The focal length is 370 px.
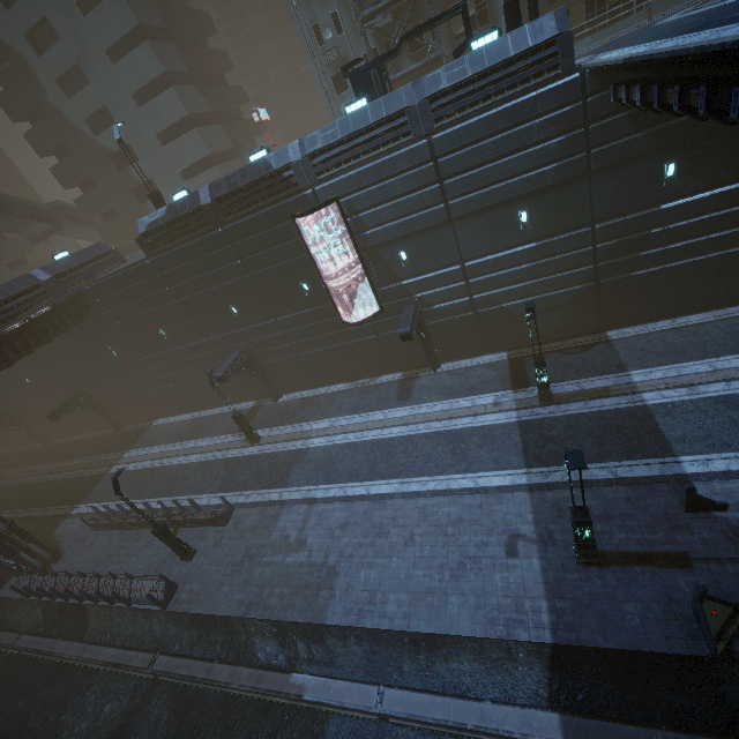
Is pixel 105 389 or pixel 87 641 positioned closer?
pixel 87 641

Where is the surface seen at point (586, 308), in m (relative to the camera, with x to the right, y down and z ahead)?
(11.41, -3.19, 19.47)

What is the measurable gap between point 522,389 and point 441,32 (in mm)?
23045

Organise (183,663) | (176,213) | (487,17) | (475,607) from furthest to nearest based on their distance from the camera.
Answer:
(487,17) > (176,213) > (183,663) > (475,607)

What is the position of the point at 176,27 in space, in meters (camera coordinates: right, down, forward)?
(-16.66, -29.49, 31.83)

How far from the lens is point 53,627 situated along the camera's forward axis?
1923 centimetres

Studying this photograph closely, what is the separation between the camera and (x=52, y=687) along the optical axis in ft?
54.6

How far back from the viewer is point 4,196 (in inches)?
1314

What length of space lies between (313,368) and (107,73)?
2975cm

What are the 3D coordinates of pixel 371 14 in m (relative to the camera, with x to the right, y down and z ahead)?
(0.11, -21.86, 22.75)

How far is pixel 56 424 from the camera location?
37188mm

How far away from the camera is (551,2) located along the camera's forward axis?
2373cm

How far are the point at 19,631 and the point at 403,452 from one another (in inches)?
913

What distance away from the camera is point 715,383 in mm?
14984

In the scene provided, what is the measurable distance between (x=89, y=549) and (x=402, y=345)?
22246 millimetres

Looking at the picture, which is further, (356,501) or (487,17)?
(487,17)

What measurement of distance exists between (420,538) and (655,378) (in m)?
12.4

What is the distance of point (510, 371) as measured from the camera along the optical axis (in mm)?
20250

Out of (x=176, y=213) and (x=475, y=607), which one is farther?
(x=176, y=213)

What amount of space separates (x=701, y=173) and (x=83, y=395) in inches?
1689

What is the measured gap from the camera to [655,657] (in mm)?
9578

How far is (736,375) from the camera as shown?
14.9m

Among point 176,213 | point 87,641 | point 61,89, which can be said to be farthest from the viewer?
point 61,89
